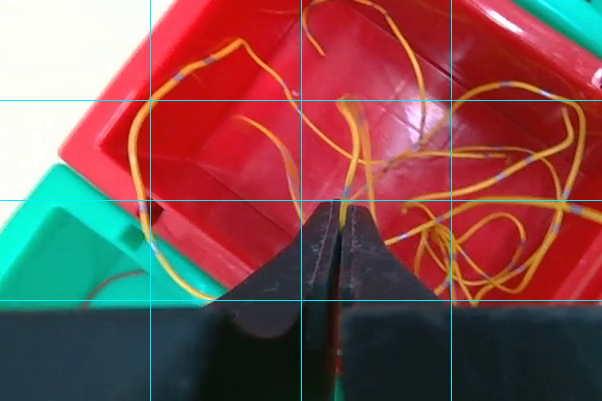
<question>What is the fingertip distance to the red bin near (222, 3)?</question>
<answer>78 mm</answer>
